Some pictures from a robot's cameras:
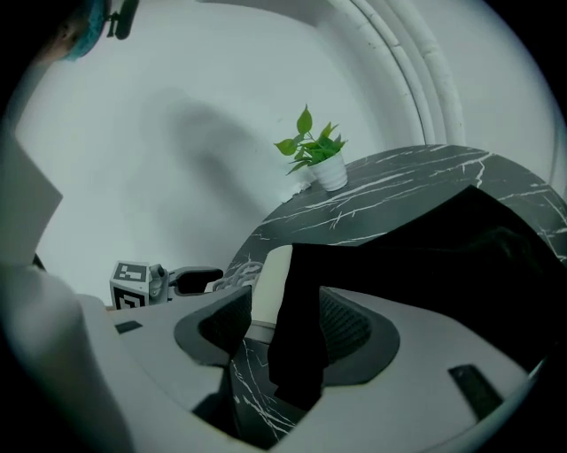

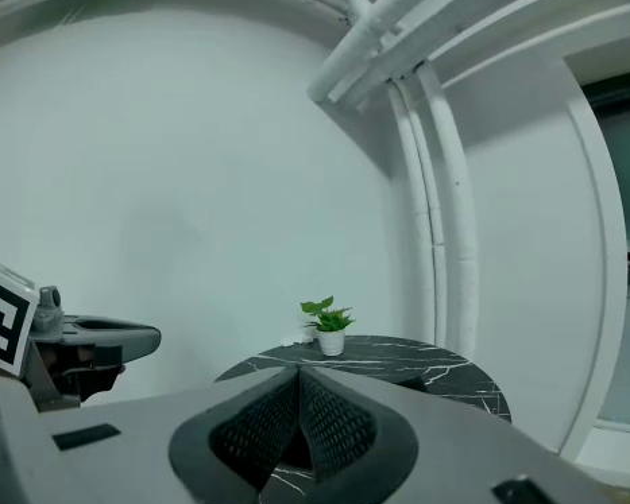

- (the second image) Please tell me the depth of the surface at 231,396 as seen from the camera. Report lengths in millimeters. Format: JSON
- {"answer_mm": 68}
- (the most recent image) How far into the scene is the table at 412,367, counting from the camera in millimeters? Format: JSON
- {"answer_mm": 527}
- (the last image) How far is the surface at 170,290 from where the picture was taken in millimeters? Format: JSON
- {"answer_mm": 614}
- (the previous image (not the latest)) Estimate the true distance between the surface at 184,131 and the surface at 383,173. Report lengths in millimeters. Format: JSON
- {"answer_mm": 637}
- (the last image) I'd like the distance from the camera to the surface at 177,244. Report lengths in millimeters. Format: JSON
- {"answer_mm": 641}
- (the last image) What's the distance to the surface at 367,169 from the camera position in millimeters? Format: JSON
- {"answer_mm": 1155}
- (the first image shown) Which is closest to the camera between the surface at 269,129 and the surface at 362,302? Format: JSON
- {"answer": "surface at 362,302"}
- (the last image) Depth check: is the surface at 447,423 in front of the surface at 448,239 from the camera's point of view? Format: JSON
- {"answer": true}
